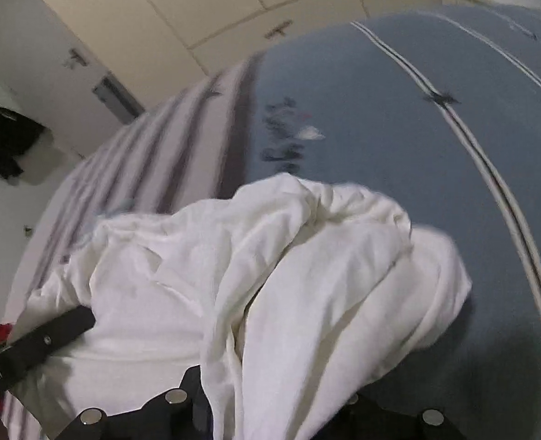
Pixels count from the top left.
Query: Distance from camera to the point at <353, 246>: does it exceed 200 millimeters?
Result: no
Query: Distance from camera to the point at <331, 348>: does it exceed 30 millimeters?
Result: yes
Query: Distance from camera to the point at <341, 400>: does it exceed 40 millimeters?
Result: yes
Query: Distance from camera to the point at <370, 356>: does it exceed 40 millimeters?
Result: yes
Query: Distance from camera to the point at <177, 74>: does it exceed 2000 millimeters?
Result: no
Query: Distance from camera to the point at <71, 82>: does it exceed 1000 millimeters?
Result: yes
